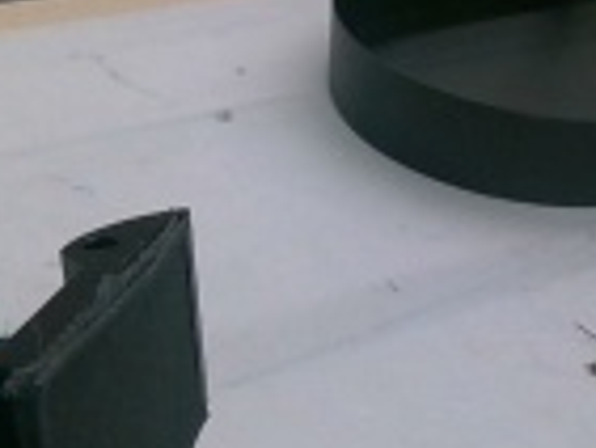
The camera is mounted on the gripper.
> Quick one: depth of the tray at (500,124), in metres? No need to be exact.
It's about 0.26m away.
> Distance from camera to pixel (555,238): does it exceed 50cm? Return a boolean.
false
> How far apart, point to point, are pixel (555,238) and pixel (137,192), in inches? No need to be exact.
Straight line: 5in.
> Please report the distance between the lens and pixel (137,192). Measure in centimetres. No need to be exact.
It's roughly 28cm from the lens.
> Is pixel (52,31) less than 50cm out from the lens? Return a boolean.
true
